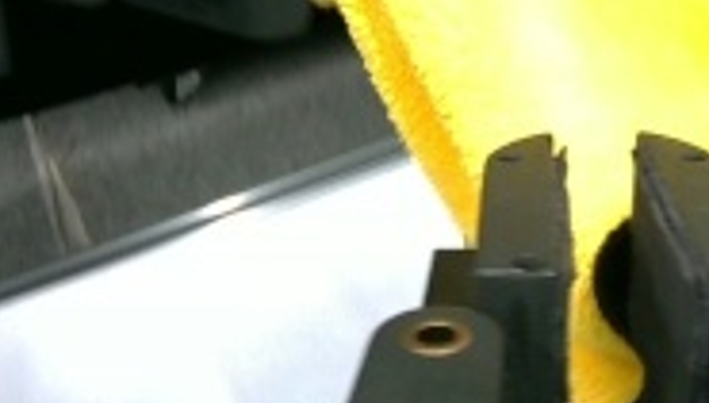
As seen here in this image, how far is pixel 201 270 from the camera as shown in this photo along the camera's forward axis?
18.11 inches

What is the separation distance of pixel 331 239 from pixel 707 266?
39.7 cm

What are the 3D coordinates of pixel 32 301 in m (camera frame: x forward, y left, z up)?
(0.457, 0.156, -0.048)

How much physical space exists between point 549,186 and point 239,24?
0.115 meters

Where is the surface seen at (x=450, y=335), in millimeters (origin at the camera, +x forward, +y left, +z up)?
(69, -8, -11)

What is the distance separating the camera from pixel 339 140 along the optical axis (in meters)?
1.487

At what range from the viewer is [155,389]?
1.346ft

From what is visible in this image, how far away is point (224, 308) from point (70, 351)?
0.231ft

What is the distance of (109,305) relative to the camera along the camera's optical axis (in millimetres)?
450

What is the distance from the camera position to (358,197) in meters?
0.488

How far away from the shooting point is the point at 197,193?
1432 mm

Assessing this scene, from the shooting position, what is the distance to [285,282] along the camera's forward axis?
1.472 feet

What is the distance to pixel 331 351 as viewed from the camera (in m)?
0.413

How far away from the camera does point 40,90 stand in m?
1.476

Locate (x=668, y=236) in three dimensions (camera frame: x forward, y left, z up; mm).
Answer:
(82, -32, -4)
